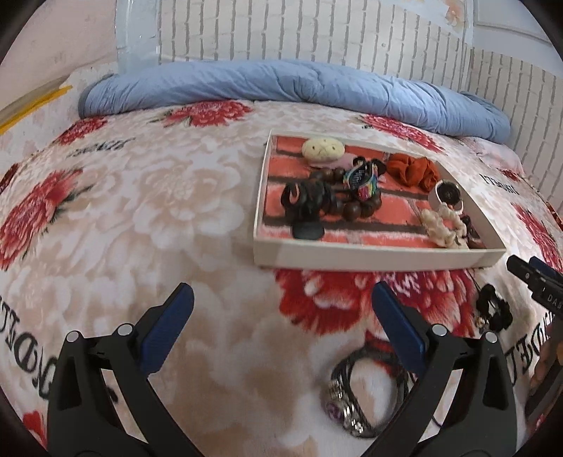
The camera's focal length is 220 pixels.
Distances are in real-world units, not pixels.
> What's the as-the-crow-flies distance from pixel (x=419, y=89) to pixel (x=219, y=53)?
939 millimeters
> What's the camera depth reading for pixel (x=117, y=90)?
537 millimeters
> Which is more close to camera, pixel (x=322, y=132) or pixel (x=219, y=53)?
pixel (x=322, y=132)
